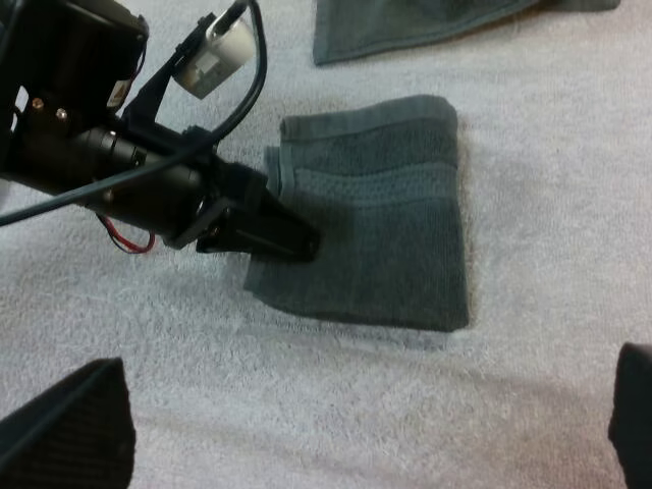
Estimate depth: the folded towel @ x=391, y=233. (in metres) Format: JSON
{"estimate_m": 0.437}
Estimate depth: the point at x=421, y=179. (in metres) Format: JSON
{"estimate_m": 0.445}
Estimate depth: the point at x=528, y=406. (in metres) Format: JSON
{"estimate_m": 0.376}
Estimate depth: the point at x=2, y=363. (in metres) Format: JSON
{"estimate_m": 0.488}
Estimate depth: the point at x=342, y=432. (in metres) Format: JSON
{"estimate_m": 0.400}
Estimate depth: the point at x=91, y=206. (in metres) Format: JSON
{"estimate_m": 0.352}
